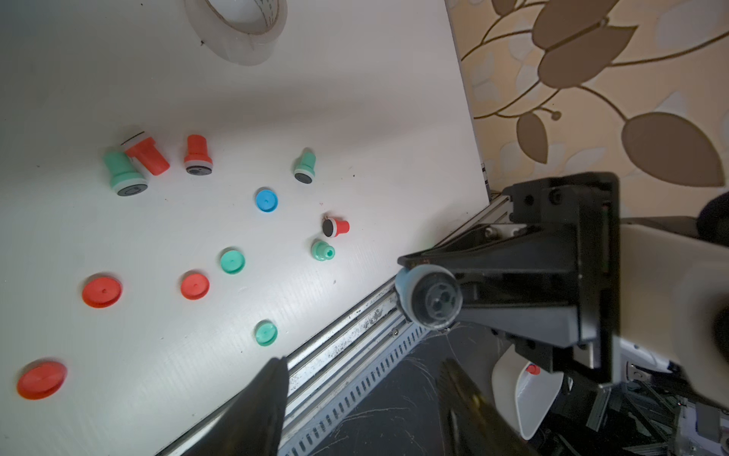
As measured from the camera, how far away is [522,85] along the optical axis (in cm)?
53.9

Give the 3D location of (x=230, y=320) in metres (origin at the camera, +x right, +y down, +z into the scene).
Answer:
(-0.158, 0.103, 0.301)

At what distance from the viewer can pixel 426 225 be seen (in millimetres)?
485

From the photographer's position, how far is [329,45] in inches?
14.57

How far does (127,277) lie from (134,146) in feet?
0.39

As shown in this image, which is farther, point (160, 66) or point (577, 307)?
point (160, 66)

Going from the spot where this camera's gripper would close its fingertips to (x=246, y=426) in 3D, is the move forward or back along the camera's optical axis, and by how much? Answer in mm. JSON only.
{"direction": "back", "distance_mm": 30}

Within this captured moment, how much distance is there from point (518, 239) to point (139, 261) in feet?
1.08

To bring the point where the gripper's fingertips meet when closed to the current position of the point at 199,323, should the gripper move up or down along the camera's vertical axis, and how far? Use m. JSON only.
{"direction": "down", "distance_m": 0.050}

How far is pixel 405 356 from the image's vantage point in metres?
0.45

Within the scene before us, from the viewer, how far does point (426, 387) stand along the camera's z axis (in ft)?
1.57

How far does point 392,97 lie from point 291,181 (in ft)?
0.76

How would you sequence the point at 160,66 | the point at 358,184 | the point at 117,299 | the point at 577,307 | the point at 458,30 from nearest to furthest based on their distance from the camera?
the point at 577,307, the point at 117,299, the point at 160,66, the point at 358,184, the point at 458,30

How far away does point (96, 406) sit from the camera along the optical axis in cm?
23.9

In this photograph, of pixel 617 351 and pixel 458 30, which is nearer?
pixel 617 351

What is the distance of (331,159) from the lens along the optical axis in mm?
373

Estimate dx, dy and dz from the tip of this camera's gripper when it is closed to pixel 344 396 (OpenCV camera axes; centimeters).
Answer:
(-2.9, 18.6, 28.6)

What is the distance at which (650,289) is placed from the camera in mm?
113

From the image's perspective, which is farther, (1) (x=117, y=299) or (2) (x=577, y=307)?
(1) (x=117, y=299)

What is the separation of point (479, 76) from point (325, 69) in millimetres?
417

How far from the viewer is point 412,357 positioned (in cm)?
45.7

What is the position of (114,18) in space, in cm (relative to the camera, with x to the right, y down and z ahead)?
(-24.0, -18.9, 24.5)

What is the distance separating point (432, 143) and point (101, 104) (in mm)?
458

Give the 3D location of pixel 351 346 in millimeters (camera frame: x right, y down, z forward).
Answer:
(-20, 174, 397)

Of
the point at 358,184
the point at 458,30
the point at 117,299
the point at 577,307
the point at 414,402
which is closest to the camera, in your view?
the point at 577,307

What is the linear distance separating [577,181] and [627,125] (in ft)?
1.58

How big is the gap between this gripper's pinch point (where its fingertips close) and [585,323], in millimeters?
113
